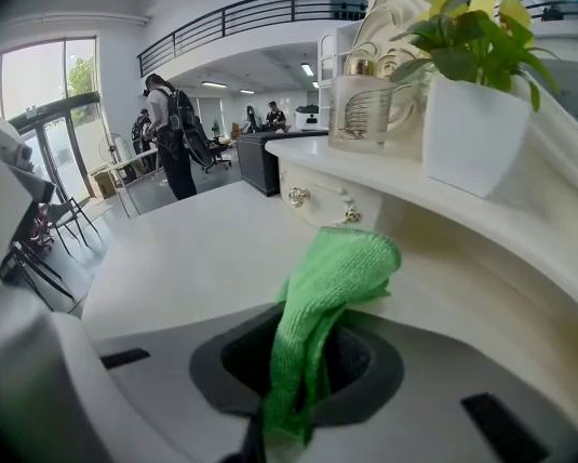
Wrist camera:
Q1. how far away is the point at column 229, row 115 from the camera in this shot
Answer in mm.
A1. 4103 millimetres

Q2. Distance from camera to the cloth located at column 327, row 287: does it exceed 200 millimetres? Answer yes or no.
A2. No

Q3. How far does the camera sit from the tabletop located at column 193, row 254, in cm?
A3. 17.3 centimetres

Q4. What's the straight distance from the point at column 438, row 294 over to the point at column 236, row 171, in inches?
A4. 130.8 inches

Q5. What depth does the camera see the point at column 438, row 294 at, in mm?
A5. 112 millimetres

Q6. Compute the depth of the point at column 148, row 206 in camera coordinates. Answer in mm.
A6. 2080 millimetres

